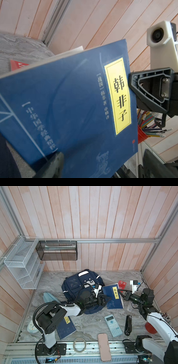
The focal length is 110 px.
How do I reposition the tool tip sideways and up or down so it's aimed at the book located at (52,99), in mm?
37 millimeters left / 49 millimeters up
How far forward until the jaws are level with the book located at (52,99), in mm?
About 10 millimeters
